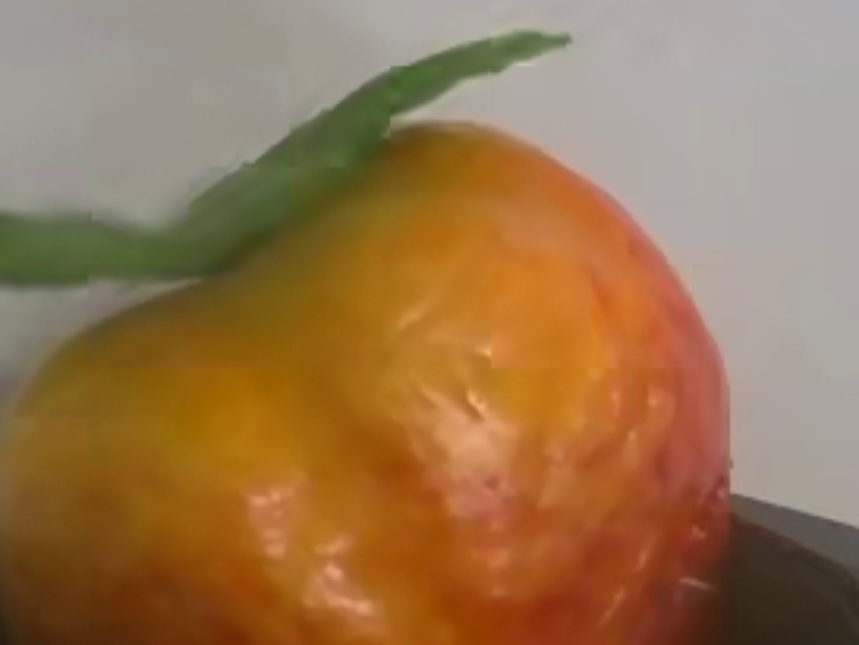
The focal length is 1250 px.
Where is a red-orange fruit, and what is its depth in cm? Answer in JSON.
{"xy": [385, 643], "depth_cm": 7.1}
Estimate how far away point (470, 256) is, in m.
0.076
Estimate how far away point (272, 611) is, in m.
0.070
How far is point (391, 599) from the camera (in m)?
0.072
